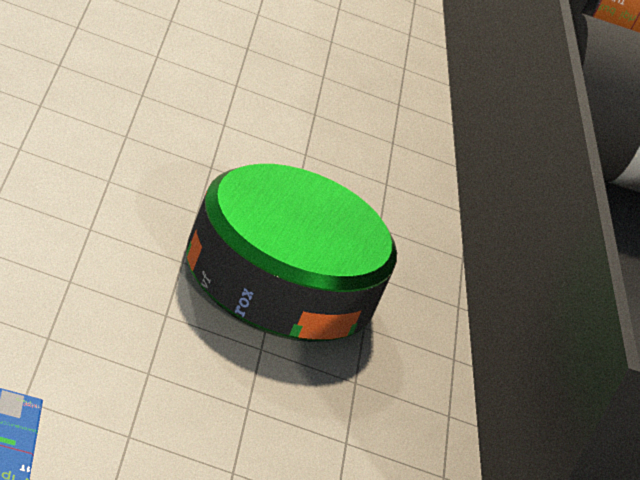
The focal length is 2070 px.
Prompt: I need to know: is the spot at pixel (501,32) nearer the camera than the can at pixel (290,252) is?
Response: No.

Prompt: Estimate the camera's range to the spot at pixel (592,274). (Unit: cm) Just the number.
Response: 75.8

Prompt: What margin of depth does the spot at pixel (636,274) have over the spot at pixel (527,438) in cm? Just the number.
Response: 21.1

